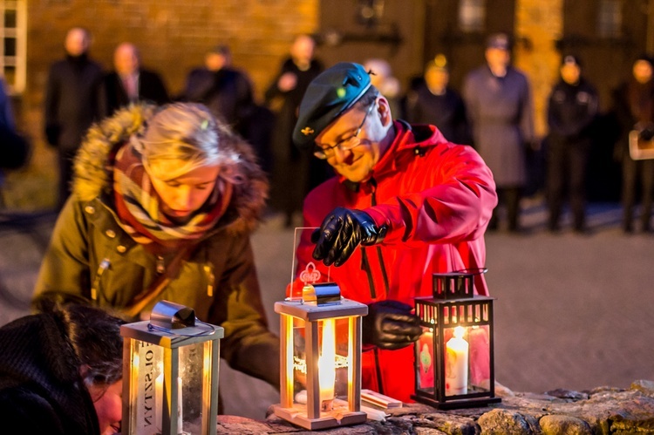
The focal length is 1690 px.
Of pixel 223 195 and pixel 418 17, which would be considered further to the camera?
pixel 418 17

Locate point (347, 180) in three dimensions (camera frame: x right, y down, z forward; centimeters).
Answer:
(7, -13, 568)

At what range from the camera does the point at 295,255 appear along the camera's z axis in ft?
16.6

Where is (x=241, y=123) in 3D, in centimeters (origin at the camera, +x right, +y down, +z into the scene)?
(-86, -95, 1699)

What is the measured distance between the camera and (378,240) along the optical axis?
4619mm

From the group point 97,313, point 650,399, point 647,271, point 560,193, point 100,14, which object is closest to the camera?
point 97,313

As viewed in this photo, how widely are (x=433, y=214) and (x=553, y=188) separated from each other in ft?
43.0

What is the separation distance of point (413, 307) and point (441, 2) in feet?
61.9

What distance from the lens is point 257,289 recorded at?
19.6 ft

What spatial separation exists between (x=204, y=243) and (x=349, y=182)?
1.78 feet

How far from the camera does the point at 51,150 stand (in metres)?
22.9

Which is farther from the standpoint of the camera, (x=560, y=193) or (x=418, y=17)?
(x=418, y=17)

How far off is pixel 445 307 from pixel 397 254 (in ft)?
2.09

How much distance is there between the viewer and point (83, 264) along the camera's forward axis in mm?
5753

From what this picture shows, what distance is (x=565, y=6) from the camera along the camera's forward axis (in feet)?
77.9

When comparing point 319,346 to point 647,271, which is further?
point 647,271

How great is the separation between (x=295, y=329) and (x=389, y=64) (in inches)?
751

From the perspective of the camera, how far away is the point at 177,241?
5648 mm

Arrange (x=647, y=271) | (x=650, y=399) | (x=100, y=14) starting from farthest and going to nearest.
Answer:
1. (x=100, y=14)
2. (x=647, y=271)
3. (x=650, y=399)

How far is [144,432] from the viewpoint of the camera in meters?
4.13

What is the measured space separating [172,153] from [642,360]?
5203 millimetres

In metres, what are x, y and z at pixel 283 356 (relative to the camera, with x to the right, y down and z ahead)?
(-0.12, 0.38, 4.63)

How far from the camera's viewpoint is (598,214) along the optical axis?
21356mm
